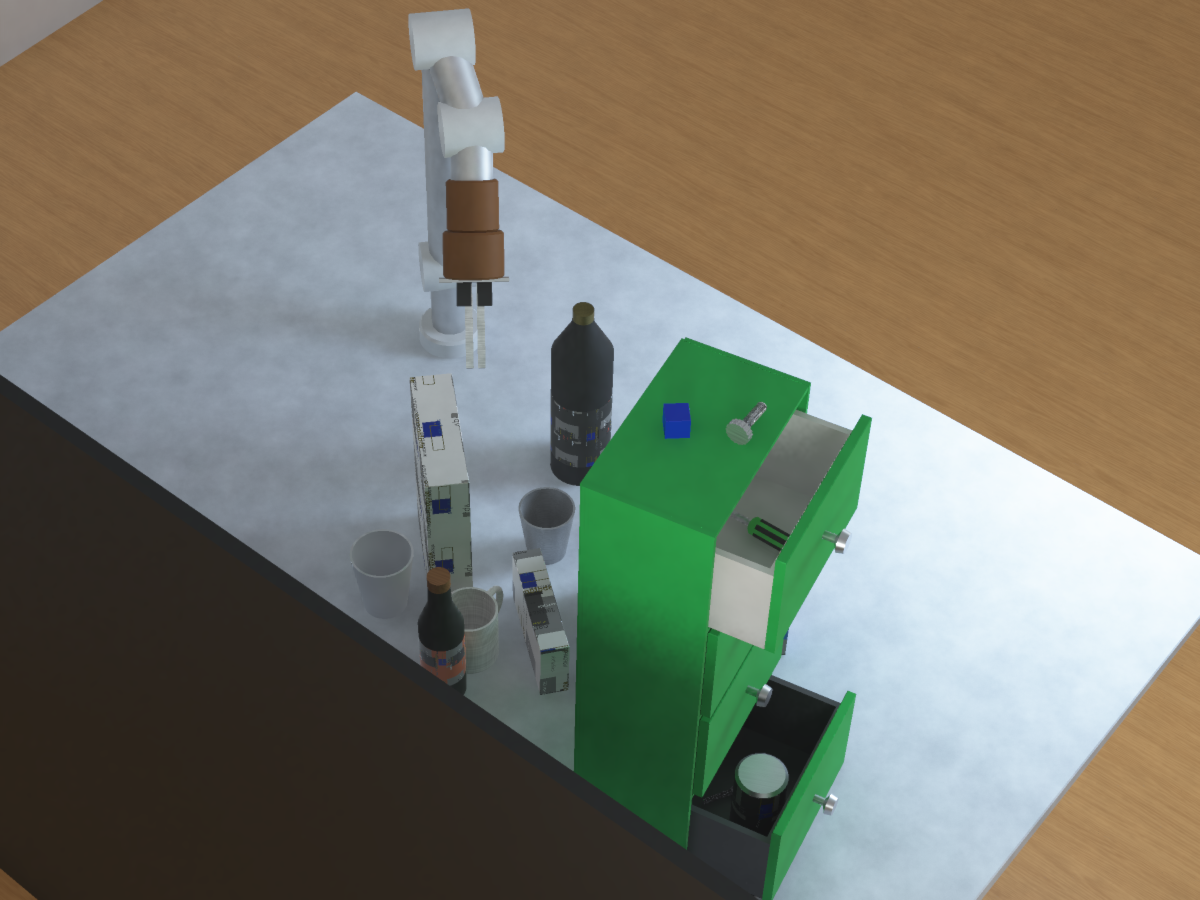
How much distance separates the camera from the box at <441, 478>, in cm? 272
How much distance separates the camera from the bottle at <580, 396>, in cm? 296
How much distance separates the camera from the surface at <619, 405>, in cm? 321
How much distance separates the camera from the surface at <598, 775>, in cm? 259
How much distance separates the camera from the block at <676, 420>, in cm? 226
How much distance separates the camera from the surface at <426, 549>, in cm? 286
Straight-line distance, the block at <676, 420> to the box at <441, 478>, in cm? 55
Please compute the straight-line distance between the bottle at <580, 396> and the surface at <718, 608>. (in cm) 74
